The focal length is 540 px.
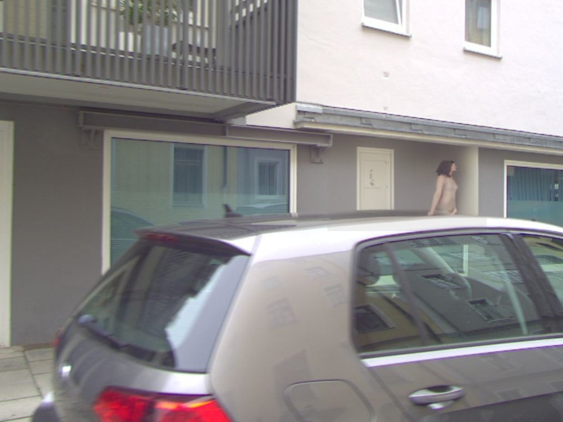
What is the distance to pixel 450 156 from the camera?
27.1 feet

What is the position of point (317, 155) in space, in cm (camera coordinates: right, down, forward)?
(46, -68, 692)

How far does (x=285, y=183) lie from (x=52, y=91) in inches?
113

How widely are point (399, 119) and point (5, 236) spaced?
5.18m

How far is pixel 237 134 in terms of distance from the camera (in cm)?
626

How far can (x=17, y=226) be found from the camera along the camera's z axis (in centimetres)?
507

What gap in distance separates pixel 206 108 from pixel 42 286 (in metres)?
2.40

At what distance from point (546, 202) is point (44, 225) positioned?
8.36 metres

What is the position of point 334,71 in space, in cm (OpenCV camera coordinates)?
(68, -175, 705)

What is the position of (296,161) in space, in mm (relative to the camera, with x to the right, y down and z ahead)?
(185, -588, 6737)

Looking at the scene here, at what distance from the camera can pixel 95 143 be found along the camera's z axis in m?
5.44

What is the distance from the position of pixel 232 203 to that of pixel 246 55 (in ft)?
7.27

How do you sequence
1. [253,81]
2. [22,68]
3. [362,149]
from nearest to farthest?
[22,68], [253,81], [362,149]

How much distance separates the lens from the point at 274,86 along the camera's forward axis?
4844mm

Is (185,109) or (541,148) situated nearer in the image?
(185,109)

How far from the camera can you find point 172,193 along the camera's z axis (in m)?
6.18

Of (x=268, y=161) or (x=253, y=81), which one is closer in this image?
(x=253, y=81)

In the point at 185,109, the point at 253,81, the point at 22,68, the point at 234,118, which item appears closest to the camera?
the point at 22,68

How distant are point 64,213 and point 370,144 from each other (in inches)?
160

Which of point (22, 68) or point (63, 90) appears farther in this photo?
point (63, 90)

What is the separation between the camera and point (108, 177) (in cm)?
578

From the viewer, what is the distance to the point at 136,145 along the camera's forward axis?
5884 millimetres

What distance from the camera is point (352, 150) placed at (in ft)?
23.7
